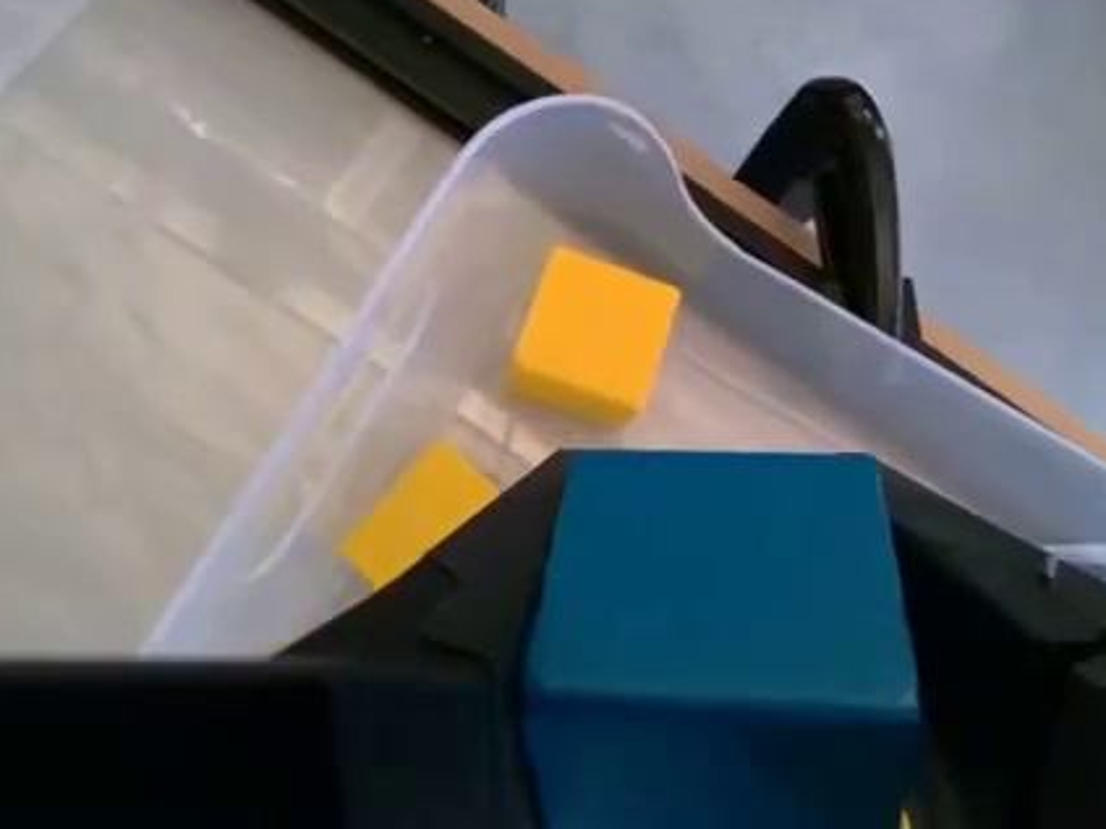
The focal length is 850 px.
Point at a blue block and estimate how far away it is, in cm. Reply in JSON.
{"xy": [720, 662], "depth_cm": 6.7}
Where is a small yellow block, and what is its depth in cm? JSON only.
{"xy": [600, 320], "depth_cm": 18.3}
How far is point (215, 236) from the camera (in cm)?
20.7
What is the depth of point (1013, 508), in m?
0.208
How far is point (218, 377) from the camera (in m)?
0.201
